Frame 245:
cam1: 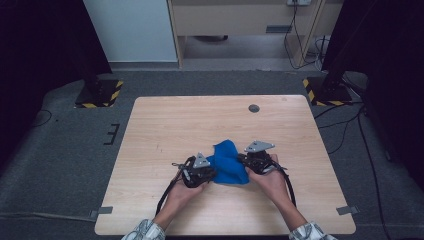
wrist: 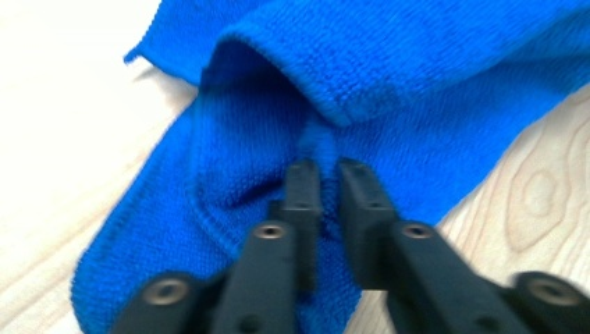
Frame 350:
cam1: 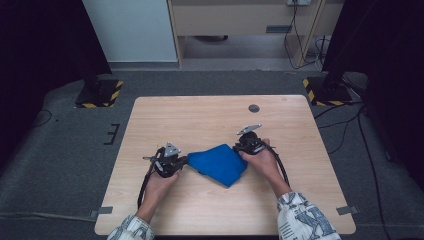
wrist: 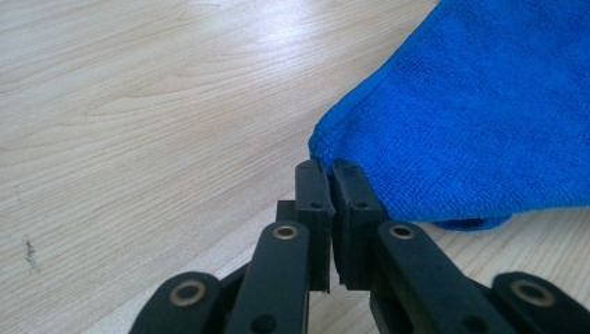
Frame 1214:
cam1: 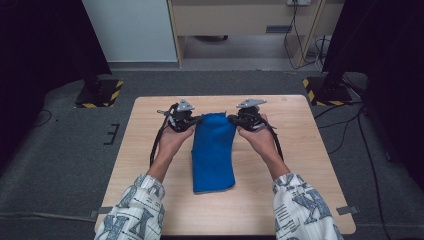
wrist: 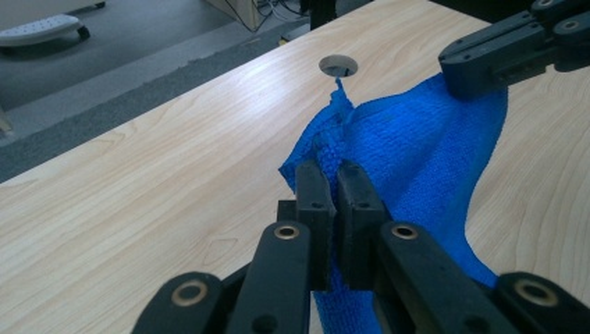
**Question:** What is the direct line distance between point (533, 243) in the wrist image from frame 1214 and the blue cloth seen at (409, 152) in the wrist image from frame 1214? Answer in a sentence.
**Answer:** From point (533, 243) in the wrist image from frame 1214 to the blue cloth seen at (409, 152) in the wrist image from frame 1214 it is 194 mm.

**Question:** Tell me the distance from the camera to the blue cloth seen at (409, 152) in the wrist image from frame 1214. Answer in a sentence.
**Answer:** The photo places the blue cloth seen at (409, 152) in the wrist image from frame 1214 at a depth of 120 mm.

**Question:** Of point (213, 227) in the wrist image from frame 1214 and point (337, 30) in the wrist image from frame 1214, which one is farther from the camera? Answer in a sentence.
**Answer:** When point (337, 30) in the wrist image from frame 1214 and point (213, 227) in the wrist image from frame 1214 are compared by camera distance, the farther is point (337, 30) in the wrist image from frame 1214.

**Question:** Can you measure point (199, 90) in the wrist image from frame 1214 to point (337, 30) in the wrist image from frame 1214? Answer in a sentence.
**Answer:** In the real scene, point (199, 90) in the wrist image from frame 1214 and point (337, 30) in the wrist image from frame 1214 are separated by 222 mm, point to point.

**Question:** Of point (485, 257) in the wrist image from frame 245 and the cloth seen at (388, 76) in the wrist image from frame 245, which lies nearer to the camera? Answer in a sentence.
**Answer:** Between point (485, 257) in the wrist image from frame 245 and the cloth seen at (388, 76) in the wrist image from frame 245, the one closer to the camera is the cloth seen at (388, 76) in the wrist image from frame 245.

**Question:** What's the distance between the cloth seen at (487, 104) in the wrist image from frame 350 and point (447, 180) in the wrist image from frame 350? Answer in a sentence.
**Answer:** The estimated distance from point (447, 180) in the wrist image from frame 350 to the cloth seen at (487, 104) in the wrist image from frame 350 is 67 mm.

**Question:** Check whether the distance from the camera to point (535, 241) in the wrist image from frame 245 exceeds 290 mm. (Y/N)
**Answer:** N

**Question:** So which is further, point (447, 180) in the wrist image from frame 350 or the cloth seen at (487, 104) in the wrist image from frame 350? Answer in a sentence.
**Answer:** Seen from the camera, of point (447, 180) in the wrist image from frame 350 and the cloth seen at (487, 104) in the wrist image from frame 350 the further one is the cloth seen at (487, 104) in the wrist image from frame 350.

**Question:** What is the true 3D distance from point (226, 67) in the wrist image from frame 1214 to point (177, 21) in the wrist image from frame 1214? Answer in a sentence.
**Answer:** Point (226, 67) in the wrist image from frame 1214 and point (177, 21) in the wrist image from frame 1214 sit about 514 mm from each other.

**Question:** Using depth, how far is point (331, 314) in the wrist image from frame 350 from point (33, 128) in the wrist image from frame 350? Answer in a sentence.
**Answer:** The real-world distance between point (331, 314) in the wrist image from frame 350 and point (33, 128) in the wrist image from frame 350 is approximately 175 mm.

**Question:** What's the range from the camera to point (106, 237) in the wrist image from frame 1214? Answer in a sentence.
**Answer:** Point (106, 237) in the wrist image from frame 1214 appears at a camera distance of 238 mm.

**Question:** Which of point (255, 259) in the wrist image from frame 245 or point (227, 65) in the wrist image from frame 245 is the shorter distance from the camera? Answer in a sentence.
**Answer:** Of point (255, 259) in the wrist image from frame 245 and point (227, 65) in the wrist image from frame 245, nearest the camera position is point (255, 259) in the wrist image from frame 245.

